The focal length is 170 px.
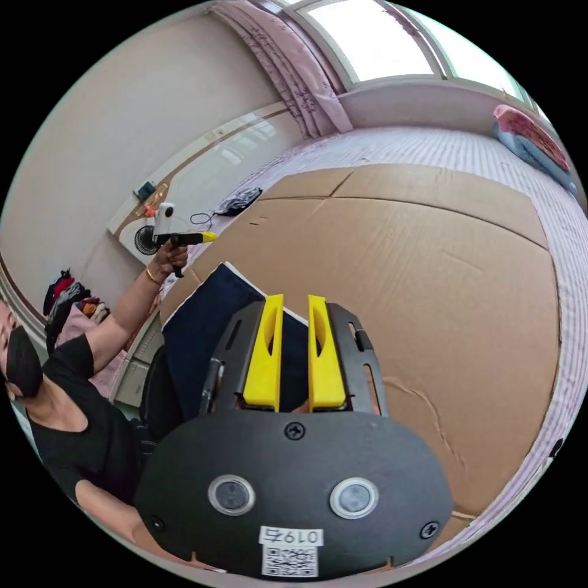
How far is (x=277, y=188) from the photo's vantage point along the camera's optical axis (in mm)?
1072

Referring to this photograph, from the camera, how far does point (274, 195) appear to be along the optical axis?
39.70 inches

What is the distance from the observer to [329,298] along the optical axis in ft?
1.276

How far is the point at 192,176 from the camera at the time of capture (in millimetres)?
1392

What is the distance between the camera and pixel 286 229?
66.5cm

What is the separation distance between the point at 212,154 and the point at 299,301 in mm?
2102

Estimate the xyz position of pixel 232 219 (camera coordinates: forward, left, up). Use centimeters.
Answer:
(118.0, 45.0, 59.1)

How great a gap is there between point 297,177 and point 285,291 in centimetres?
99.5

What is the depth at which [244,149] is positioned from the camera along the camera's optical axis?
158.3 centimetres

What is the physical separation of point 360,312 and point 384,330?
6.3cm

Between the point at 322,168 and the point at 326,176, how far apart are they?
0.195m

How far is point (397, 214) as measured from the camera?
43.3cm

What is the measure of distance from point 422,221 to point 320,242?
12.37 inches

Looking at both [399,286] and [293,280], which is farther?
[293,280]

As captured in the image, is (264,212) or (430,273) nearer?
(430,273)

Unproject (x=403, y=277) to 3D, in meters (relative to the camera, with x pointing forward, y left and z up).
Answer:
(0.326, -0.240, 0.044)

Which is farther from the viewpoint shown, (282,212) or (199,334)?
(282,212)

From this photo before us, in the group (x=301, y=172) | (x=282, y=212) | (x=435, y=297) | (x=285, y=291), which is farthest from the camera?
(x=301, y=172)

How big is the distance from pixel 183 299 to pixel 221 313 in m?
0.441

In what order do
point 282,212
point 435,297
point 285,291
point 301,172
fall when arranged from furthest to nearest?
point 301,172, point 282,212, point 285,291, point 435,297

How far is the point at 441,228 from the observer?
13.01 inches

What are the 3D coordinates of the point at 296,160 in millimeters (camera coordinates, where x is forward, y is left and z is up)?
(1394, -45, 1355)

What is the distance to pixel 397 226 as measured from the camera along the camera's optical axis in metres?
0.409
